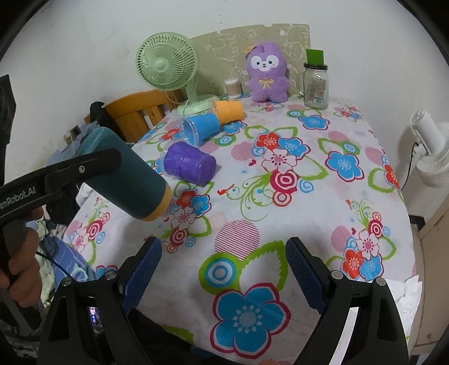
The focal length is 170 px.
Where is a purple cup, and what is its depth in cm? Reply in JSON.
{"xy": [189, 162], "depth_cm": 26.6}
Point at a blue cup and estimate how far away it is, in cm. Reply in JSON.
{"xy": [201, 127], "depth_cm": 36.4}
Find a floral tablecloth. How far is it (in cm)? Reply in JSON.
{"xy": [280, 213], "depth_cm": 23.0}
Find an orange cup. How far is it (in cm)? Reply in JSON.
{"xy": [228, 109], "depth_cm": 40.4}
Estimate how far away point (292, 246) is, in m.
0.103
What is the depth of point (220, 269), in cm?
19.7
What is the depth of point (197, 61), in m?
0.417
